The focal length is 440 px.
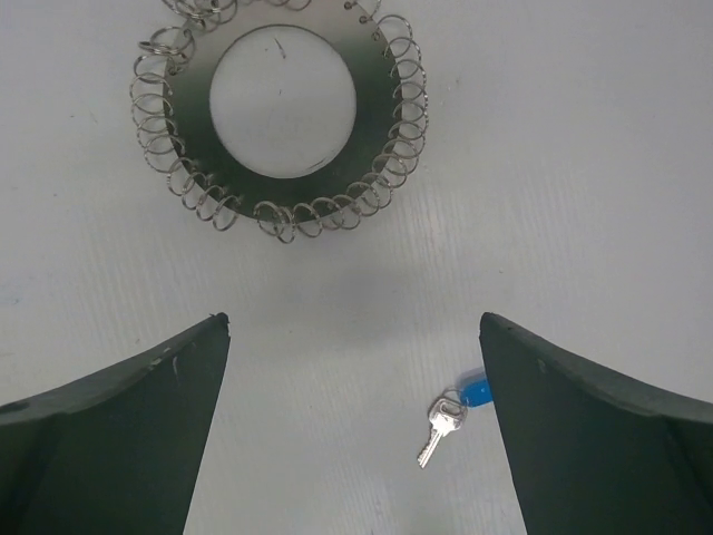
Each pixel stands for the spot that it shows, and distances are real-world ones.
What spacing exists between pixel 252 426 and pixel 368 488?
0.299 feet

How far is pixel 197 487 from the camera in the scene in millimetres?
112

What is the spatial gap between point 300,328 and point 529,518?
19.5 centimetres

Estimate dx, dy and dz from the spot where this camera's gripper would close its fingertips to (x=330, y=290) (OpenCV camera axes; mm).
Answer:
(-16, -7, 127)

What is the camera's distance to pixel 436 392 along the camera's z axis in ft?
0.949

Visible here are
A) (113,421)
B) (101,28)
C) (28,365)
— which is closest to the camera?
(113,421)

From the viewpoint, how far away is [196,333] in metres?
0.124

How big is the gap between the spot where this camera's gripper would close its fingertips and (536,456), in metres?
0.070

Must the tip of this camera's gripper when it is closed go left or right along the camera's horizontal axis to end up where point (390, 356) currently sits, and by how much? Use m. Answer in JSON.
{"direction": "right", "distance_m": 0.023}

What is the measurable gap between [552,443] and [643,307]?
0.244 metres

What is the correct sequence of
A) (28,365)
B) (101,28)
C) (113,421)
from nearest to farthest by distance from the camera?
1. (113,421)
2. (101,28)
3. (28,365)

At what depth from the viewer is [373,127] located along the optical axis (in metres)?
0.261

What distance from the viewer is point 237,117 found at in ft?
0.847

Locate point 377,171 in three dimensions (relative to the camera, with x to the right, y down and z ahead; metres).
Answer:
(0.012, -0.062, 0.265)

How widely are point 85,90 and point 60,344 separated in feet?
0.518

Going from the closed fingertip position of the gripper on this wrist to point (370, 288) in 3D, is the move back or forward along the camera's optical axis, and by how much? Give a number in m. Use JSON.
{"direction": "forward", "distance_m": 0.127}

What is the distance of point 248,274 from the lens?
0.895ft

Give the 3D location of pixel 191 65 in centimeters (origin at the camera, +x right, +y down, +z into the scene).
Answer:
(-9.7, -12.1, 25.2)

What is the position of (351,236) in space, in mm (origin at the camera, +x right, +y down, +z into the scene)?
(-4, -23, 271)

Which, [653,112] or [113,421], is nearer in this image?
[113,421]

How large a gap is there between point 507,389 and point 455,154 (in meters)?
0.182

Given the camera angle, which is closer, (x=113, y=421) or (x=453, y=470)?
(x=113, y=421)

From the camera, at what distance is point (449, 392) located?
0.951 feet

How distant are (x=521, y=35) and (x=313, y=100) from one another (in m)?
0.130

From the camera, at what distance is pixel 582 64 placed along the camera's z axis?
0.260 metres

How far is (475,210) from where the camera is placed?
27.2cm

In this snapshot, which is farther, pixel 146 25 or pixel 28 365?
pixel 28 365
